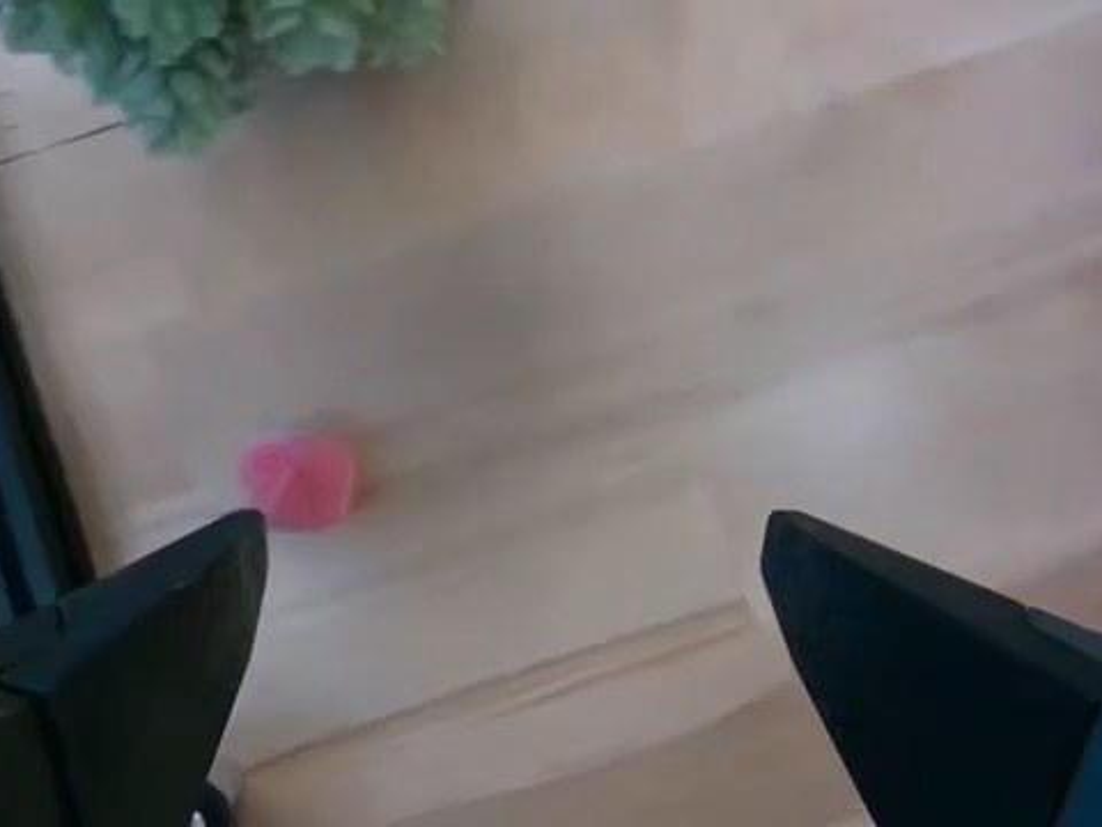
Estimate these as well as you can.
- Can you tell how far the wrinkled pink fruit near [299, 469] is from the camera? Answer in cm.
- 19.1 cm.
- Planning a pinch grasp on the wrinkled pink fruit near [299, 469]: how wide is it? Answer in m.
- 0.030 m.
